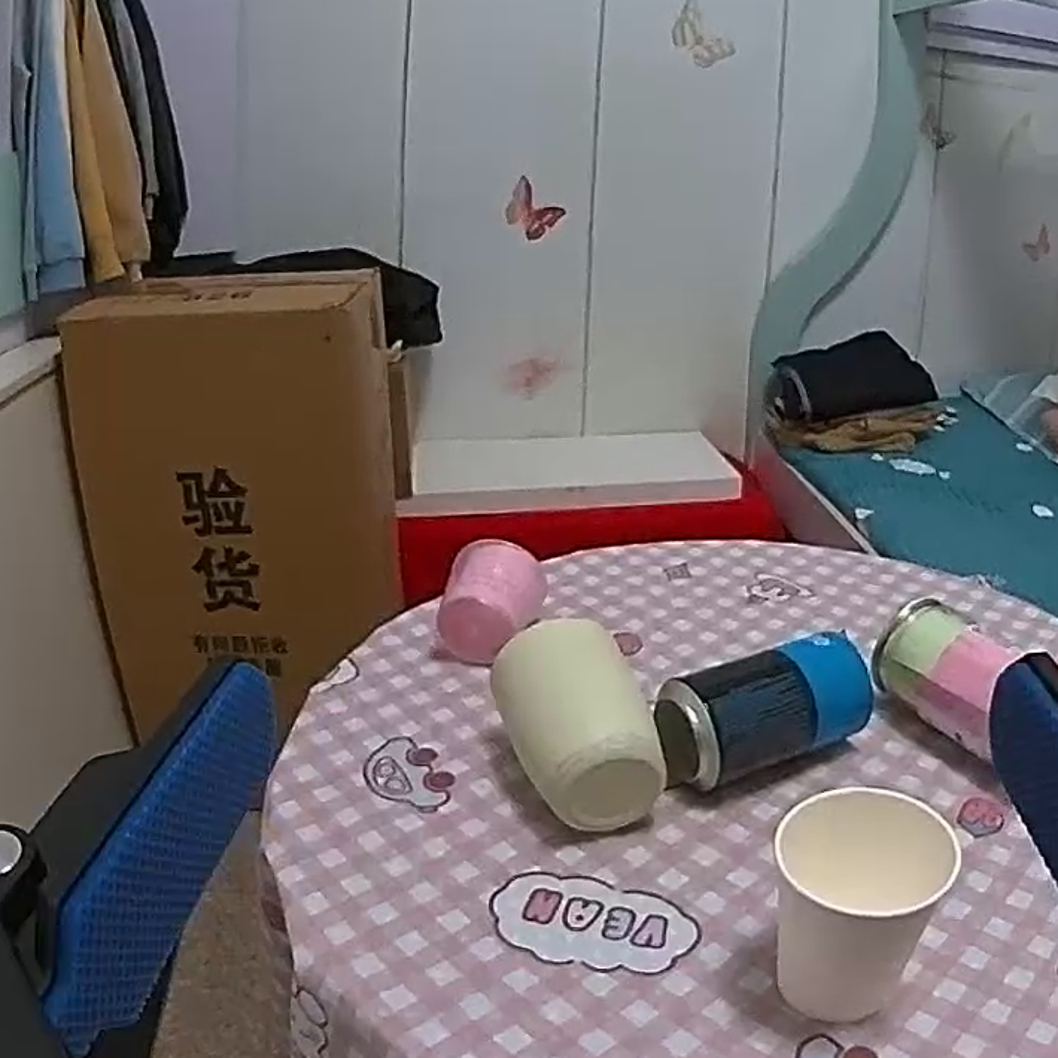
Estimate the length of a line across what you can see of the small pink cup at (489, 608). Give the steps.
Real span ≈ 8.6 cm
Edges: (472, 662), (511, 543)
Span in the image = sqrt((511 - 472)^2 + (662 - 543)^2) = 125 px
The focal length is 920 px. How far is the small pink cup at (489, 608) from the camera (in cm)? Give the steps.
Distance = focal length * real span / span in the image = 920 * 8.6 / 125 = 63.3 cm
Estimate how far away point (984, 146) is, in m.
1.99
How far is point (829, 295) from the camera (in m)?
2.02
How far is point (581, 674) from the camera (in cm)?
46.0
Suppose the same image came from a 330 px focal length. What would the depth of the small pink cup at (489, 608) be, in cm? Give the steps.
Distance = focal length * real span / span in the image = 330 * 8.6 / 125 = 22.7 cm
